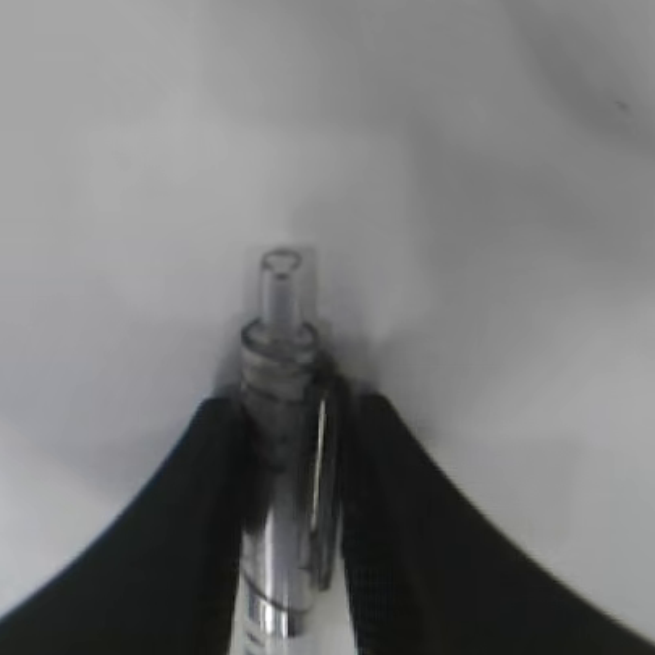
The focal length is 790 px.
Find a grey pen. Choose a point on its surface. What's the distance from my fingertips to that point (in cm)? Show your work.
Where the fingertips would meet: pixel (288, 420), depth ≈ 12.1 cm
Grey pen: pixel (287, 397), depth ≈ 10.6 cm
Forward = object depth - fingertip depth = 10.6 - 12.1 = -1.5 cm
Right of the fingertips ≈ 0.0 cm
Down from the fingertips ≈ -0.6 cm
Distance = √(forward² + right² + down²) = √((-1.5)² + 0.0² + (-0.6)²) = 1.6 cm
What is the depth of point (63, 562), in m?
0.13
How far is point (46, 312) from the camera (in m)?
0.12
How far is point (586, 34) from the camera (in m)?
0.10
